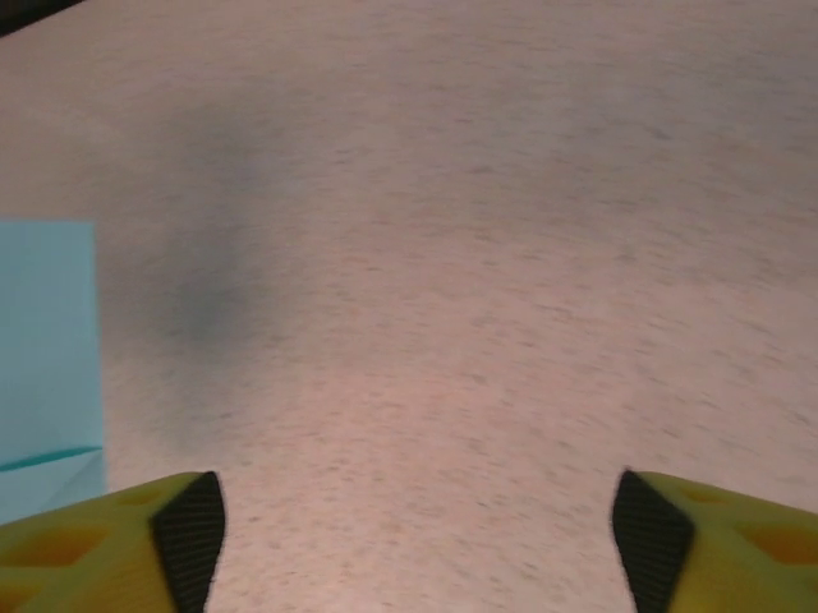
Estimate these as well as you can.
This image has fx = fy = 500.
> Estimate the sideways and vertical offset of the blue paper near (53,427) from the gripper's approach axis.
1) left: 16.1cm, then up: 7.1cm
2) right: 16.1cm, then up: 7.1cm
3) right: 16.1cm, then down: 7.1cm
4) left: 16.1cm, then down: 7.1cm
4) left: 16.1cm, then down: 7.1cm
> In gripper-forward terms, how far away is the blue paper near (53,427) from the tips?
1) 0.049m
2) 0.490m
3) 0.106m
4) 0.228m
3) 0.106m
